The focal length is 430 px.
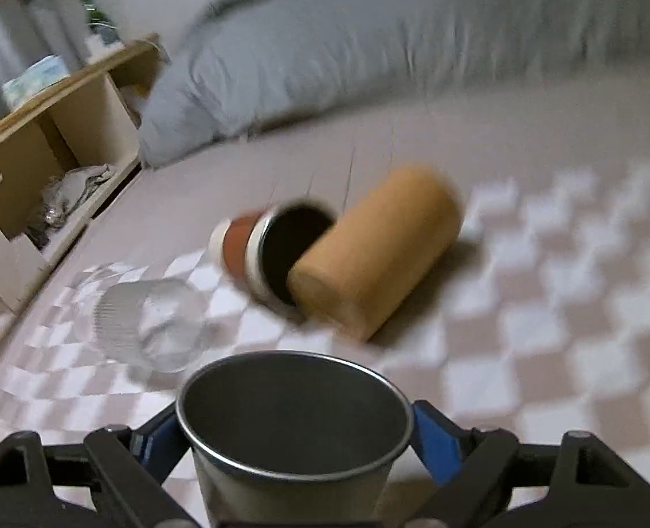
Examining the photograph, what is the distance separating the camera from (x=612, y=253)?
0.857ft

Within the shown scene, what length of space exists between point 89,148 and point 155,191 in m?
0.426

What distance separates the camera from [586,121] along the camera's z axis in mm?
553

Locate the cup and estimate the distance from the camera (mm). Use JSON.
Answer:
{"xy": [296, 449], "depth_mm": 148}

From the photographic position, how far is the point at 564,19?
70.6 centimetres

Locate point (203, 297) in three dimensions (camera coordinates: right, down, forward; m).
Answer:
(-0.112, 0.031, 0.385)

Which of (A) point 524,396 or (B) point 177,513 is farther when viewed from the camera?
(A) point 524,396

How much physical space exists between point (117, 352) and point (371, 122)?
634 millimetres

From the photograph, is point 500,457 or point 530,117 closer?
point 500,457

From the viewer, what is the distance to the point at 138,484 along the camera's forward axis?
0.065 meters

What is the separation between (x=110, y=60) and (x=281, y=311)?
1002mm

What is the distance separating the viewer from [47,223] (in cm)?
80.6

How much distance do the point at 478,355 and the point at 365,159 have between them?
474 mm

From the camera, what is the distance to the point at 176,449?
11.3 centimetres

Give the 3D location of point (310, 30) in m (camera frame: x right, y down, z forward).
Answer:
(-0.026, -0.510, 0.832)

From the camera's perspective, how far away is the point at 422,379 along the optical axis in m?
0.244

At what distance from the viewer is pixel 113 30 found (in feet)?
3.675

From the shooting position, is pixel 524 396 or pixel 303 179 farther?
pixel 303 179
